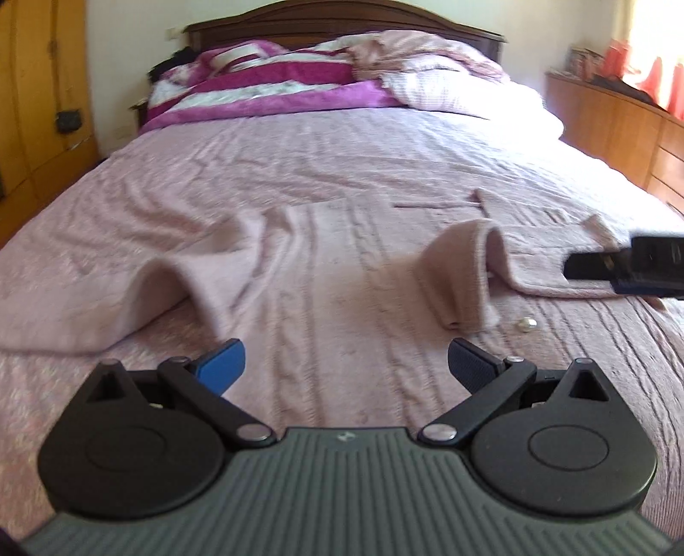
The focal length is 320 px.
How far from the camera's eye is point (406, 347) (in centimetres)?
20.8

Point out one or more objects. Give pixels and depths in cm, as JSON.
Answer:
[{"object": "bed", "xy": [299, 145], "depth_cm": 66.1}, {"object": "pink garment", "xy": [300, 268], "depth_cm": 27.7}, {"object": "small pearl-like bead", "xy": [527, 324], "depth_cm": 21.7}]

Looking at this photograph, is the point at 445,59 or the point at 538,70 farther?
the point at 538,70

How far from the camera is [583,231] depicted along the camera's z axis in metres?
0.340

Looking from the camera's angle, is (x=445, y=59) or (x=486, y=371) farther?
(x=445, y=59)

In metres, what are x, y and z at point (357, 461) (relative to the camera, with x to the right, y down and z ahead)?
(0.002, 0.038, 0.052)

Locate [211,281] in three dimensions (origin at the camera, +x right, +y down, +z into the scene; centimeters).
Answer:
(-8.9, 1.2, 19.8)

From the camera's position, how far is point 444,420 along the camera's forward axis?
0.210 ft

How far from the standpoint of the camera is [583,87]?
1.460 metres

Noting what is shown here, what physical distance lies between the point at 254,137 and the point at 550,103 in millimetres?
2296

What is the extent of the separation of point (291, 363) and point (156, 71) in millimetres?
2157

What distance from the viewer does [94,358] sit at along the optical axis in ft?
0.593

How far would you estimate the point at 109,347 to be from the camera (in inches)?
7.51

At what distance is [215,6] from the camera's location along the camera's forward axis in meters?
1.436

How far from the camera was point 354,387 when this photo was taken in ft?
0.597

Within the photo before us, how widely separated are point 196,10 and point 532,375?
242.2 centimetres

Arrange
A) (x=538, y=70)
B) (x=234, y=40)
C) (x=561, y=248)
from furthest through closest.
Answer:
(x=538, y=70), (x=234, y=40), (x=561, y=248)

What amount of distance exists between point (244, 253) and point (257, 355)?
90 mm
